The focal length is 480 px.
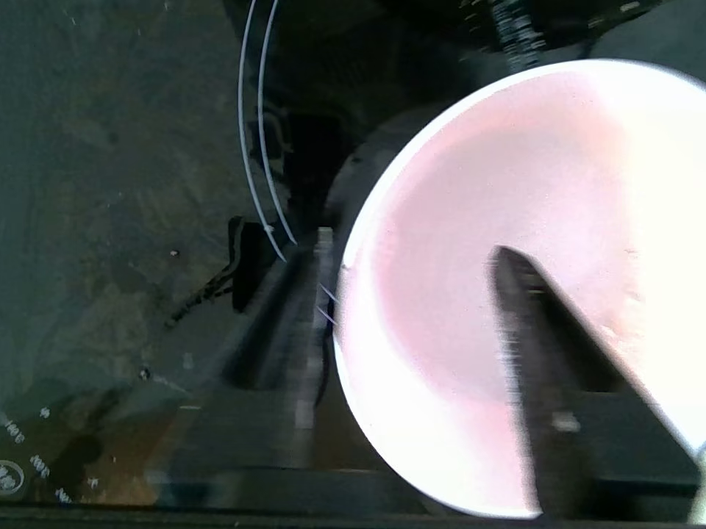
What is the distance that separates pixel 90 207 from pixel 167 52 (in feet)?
0.17

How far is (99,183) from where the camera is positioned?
150 millimetres

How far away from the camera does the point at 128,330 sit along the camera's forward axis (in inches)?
6.01

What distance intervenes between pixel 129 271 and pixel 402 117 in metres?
0.10

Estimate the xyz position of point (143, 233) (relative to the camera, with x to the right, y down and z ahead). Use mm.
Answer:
(-66, -10, 154)

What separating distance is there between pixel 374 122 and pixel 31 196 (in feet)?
0.35

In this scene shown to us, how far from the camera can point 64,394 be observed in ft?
0.50

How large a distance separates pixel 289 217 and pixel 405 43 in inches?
2.49

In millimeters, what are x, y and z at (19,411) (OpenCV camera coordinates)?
(-104, 46, 151)

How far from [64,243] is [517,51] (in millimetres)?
153

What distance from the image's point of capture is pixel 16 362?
5.85 inches

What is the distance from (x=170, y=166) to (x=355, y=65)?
65 mm

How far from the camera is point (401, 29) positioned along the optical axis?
140 millimetres

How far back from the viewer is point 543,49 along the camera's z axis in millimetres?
148

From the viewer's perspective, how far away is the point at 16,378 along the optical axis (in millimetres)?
149

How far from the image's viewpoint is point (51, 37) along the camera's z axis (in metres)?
0.14

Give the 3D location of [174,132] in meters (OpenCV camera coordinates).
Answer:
(-0.055, -0.041, 0.150)

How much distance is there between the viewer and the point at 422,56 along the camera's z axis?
0.14 metres
